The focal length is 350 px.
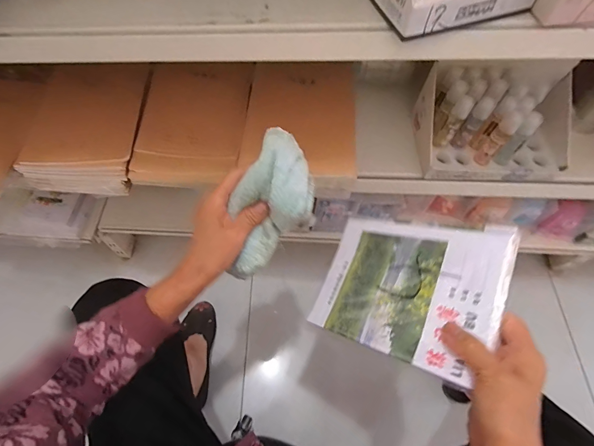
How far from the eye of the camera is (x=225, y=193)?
0.377 m

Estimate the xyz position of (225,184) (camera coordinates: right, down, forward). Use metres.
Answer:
(-0.080, -0.043, 0.377)

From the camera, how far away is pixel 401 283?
1.298ft

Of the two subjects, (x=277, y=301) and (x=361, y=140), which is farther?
(x=277, y=301)

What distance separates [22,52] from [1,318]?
961 mm

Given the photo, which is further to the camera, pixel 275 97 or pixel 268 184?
pixel 275 97

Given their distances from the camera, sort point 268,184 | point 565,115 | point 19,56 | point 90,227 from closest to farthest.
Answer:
point 268,184 < point 19,56 < point 565,115 < point 90,227

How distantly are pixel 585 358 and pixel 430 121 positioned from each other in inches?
34.12

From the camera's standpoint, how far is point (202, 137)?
603 millimetres

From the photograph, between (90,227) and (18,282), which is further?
(18,282)

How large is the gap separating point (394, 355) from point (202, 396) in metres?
0.550

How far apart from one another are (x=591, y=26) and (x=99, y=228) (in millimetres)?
888

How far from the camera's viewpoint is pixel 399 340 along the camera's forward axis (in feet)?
1.199

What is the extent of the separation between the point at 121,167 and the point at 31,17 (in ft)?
0.761

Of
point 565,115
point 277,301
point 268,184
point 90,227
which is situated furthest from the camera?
point 277,301

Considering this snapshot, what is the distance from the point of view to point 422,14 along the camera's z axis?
1.129 ft

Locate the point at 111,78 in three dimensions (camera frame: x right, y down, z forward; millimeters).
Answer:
(-364, -283, 637)

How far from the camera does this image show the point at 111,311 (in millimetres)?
369

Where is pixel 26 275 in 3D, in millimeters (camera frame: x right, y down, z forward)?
(-800, 155, 960)

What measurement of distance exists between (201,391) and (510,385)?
635 millimetres

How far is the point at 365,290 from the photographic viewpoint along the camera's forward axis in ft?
1.365

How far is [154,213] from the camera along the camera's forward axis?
33.00 inches

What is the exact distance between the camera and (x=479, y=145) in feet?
2.039
